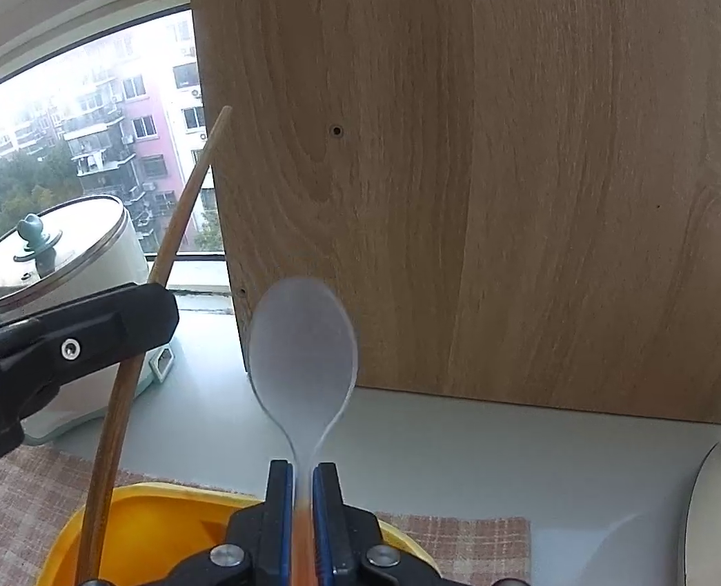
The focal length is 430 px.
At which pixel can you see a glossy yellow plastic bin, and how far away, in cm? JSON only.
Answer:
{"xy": [125, 503], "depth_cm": 13.0}

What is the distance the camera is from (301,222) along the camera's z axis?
0.291 m

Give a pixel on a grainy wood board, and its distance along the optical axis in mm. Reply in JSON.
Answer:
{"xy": [532, 158], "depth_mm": 245}

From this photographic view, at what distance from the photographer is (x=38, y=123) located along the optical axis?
1.228 feet

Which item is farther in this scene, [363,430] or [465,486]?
[363,430]

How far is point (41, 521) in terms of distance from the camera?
0.756 feet

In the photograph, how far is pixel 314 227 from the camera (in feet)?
0.957

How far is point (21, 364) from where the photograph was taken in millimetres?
59

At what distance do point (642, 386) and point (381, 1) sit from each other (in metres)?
0.352

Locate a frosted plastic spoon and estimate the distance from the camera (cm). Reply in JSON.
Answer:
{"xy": [305, 358], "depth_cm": 12.6}

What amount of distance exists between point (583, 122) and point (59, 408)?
45.1 centimetres

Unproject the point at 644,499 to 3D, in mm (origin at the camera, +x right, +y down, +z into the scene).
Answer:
(242, 151, 260)

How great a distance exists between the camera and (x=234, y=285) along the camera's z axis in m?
0.324

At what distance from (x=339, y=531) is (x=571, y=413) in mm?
321

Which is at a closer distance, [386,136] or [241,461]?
[386,136]

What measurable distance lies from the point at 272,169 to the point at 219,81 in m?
0.072

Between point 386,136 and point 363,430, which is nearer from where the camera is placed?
point 386,136

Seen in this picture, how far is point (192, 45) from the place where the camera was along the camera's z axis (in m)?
0.329

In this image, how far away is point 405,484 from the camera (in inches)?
11.11

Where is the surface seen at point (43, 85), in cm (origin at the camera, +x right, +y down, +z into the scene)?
(-34.1, -26.1, 34.4)
